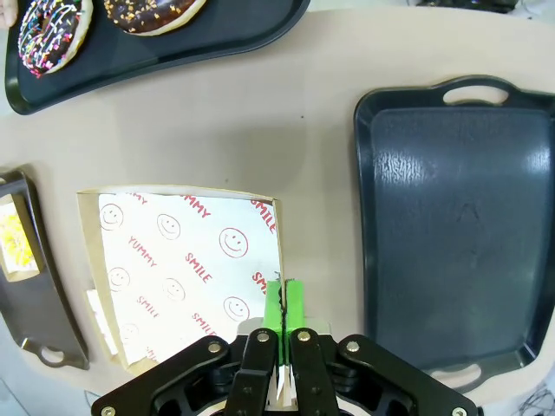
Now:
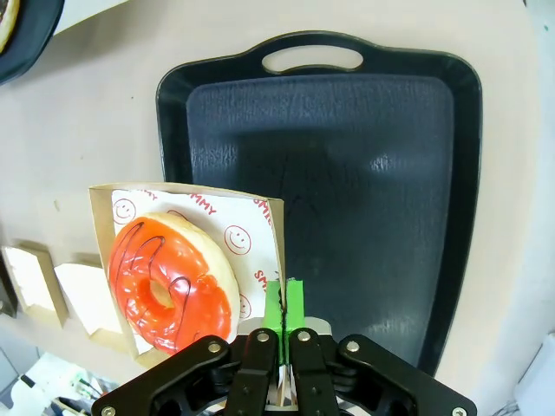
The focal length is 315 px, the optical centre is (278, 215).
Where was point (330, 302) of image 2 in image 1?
[479, 291]
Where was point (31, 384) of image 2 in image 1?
out of view
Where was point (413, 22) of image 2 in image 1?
[528, 69]
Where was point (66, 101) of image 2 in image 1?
[202, 116]
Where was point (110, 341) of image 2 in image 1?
hidden
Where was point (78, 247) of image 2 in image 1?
hidden
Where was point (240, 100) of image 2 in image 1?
[421, 126]
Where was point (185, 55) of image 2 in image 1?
[364, 80]
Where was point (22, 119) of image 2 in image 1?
[122, 136]
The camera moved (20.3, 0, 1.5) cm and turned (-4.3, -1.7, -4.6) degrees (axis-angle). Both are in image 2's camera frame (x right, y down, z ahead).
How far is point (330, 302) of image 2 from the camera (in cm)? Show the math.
Match in image 1: (479, 291)
Lens distortion: too large to triangulate
Estimated depth ≈ 32.2 cm
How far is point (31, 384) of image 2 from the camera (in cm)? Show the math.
Match in image 1: out of view, so can't triangulate
Estimated depth ≈ 57.9 cm
